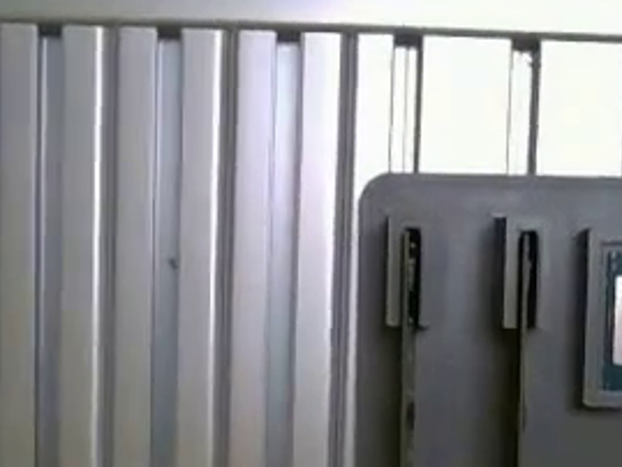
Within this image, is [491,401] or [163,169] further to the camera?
[163,169]

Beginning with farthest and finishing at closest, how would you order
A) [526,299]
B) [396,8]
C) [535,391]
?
[396,8] → [535,391] → [526,299]

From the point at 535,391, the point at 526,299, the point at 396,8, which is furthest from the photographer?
the point at 396,8

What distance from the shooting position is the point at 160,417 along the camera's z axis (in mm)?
312

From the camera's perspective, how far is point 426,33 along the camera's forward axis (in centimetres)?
31.6

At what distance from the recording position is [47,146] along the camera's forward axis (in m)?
0.32

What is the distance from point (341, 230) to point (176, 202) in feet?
0.19

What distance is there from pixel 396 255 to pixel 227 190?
0.220 feet

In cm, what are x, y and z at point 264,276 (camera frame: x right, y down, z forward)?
(-1.5, 1.5, 31.3)

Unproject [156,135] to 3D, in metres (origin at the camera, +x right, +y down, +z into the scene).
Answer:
(-0.052, -0.032, 0.320)

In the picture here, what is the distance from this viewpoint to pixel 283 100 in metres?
0.32

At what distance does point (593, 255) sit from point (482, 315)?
0.04 meters

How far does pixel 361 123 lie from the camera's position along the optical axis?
0.31 meters

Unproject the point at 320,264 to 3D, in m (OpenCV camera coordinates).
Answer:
(0.003, 0.011, 0.311)

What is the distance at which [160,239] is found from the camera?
318mm

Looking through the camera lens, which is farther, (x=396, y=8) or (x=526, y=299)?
(x=396, y=8)

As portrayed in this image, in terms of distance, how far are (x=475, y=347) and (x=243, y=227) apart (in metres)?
0.09

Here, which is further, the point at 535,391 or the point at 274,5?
the point at 274,5

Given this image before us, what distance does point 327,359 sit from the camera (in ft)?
1.01

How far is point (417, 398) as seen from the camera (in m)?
0.30

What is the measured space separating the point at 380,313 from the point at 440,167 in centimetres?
5.3

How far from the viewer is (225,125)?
12.55 inches

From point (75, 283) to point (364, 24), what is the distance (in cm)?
13.1
